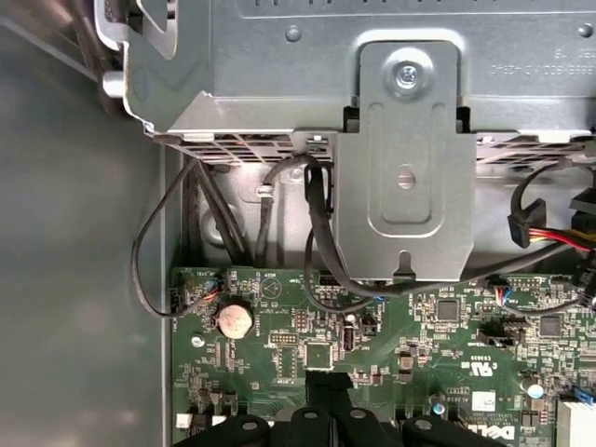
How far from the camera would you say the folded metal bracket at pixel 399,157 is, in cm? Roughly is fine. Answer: About 13cm.
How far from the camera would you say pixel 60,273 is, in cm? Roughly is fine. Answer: About 13cm.
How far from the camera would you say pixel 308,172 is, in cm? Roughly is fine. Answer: About 16cm.
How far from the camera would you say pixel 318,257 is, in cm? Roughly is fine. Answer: About 22cm.
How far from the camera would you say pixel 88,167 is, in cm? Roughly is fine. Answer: About 15cm.
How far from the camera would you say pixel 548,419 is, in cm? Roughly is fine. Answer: About 21cm.
